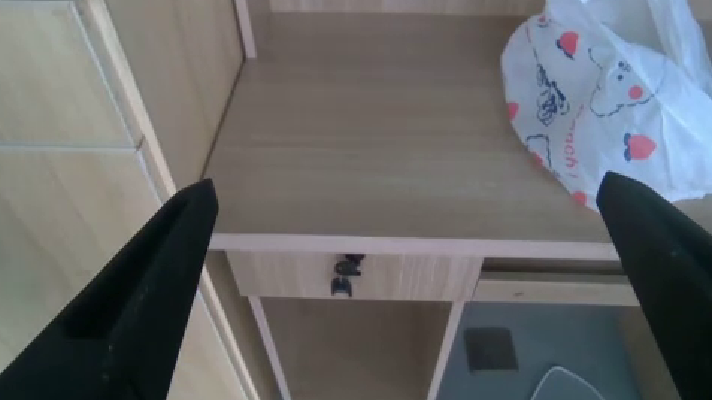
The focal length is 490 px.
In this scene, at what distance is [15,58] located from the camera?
35.2 centimetres

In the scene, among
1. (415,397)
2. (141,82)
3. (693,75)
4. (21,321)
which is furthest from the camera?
(415,397)

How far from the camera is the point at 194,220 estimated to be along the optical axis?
11.6cm

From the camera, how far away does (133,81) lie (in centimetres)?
38.2

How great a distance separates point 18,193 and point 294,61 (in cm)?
36.4

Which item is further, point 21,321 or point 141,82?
point 21,321

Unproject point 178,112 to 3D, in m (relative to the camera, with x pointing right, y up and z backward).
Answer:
(-0.169, 0.083, -0.469)

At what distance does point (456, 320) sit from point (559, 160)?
0.269m

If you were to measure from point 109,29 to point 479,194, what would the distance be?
0.373m

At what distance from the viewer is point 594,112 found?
1.453 ft

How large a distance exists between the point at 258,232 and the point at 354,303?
572mm

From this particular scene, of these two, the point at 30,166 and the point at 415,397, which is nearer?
the point at 30,166

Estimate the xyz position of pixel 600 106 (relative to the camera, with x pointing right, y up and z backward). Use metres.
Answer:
(0.221, 0.084, -0.439)

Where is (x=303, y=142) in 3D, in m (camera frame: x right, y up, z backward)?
(-0.060, 0.066, -0.570)

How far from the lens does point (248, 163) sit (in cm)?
54.8

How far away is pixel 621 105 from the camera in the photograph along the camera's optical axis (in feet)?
1.397

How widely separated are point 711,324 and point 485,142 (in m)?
0.507

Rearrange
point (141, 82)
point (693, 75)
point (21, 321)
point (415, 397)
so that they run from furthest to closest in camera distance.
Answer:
point (415, 397) → point (21, 321) → point (693, 75) → point (141, 82)

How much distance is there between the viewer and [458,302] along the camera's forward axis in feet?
1.949

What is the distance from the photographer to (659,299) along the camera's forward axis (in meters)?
0.100

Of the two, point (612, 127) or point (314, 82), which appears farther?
point (314, 82)

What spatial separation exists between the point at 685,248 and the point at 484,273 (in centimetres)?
47.7

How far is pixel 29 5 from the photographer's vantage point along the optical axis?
32.2 cm
